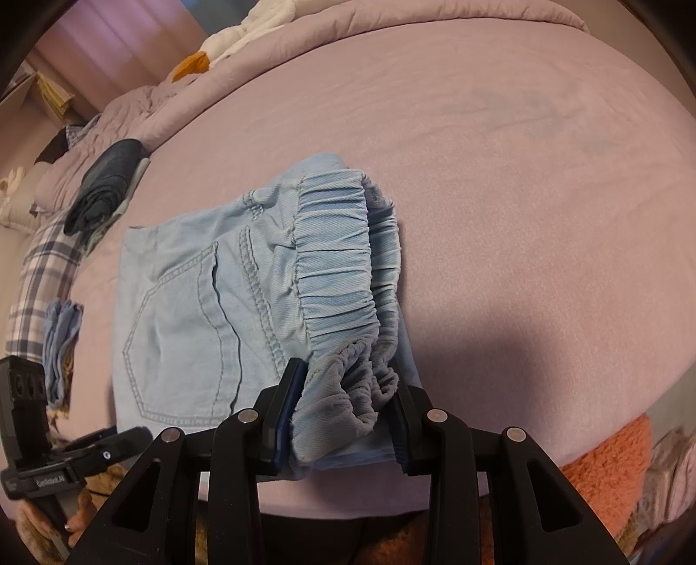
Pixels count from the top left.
(1) Where in the image can you see any pants? It may not be in the frame, in which case answer unknown.
Solution: [183, 313]
(2) At which pixel can you see a gathered elastic waistband, and how far away, in inches? It may not be in the frame, in which case answer unknown.
Solution: [339, 270], 3.9 inches
